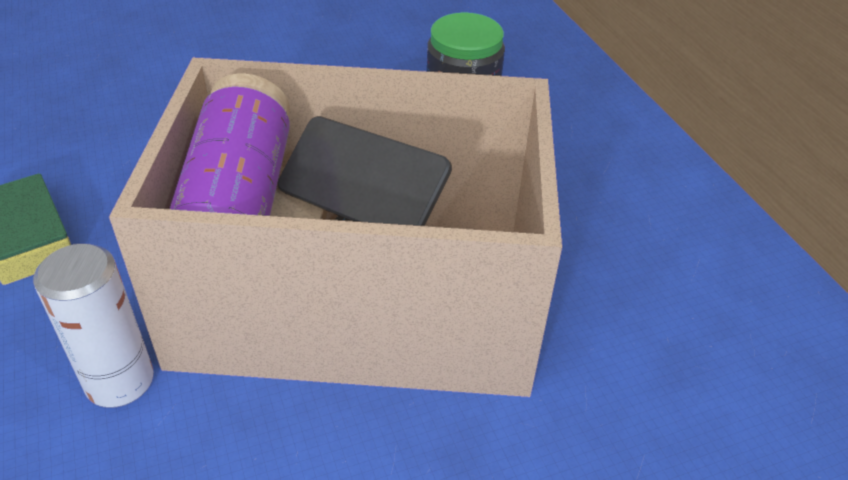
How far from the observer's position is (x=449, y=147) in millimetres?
698

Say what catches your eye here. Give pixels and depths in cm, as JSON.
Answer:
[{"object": "jar", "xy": [236, 149], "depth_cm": 56.9}, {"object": "phone", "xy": [364, 175], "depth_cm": 60.0}]

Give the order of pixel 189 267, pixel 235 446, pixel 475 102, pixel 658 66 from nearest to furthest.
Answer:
pixel 189 267
pixel 235 446
pixel 475 102
pixel 658 66

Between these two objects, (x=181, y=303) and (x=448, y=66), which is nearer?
(x=181, y=303)

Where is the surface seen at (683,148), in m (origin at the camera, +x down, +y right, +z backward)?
(-0.102, 0.289, -0.873)

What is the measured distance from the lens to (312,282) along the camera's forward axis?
0.553m

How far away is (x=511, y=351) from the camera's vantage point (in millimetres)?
592

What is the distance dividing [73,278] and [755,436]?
51.7cm

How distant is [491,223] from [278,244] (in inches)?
11.15

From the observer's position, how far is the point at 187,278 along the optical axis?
21.99 inches

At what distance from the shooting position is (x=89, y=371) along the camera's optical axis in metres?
0.576

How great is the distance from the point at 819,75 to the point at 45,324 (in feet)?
8.973

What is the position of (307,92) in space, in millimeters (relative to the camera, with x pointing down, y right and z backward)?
(-126, -99, -668)

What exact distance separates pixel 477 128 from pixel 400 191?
0.442ft

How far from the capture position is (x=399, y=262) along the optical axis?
0.533 meters

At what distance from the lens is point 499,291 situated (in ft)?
1.792

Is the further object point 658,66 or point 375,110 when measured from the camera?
point 658,66

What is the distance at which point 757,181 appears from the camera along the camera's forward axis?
2.293 meters
